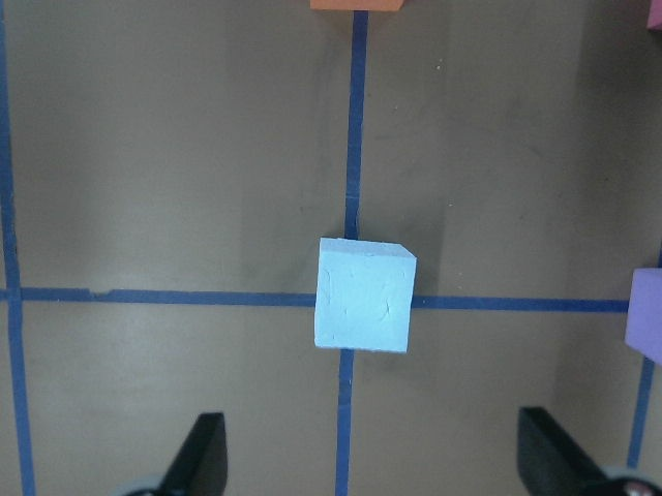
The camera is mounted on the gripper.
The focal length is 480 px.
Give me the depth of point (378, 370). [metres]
About 0.366 metres.

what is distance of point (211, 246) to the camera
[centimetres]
34.4 centimetres or so.

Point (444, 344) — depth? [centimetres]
It's roughly 36.4 centimetres from the lens.

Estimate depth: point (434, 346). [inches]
Roughly 14.3 inches.

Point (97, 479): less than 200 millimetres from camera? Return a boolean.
false

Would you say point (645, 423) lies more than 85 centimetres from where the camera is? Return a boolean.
false

